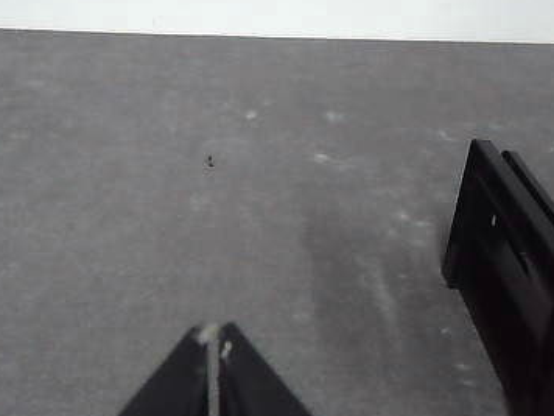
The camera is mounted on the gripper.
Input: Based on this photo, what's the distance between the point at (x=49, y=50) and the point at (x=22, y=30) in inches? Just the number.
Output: 3.0
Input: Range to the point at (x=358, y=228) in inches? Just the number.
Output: 16.3
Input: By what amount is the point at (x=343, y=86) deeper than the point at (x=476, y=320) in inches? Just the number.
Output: 10.5
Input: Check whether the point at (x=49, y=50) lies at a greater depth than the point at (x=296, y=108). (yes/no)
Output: yes
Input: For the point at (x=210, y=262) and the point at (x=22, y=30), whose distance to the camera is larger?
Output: point at (x=22, y=30)
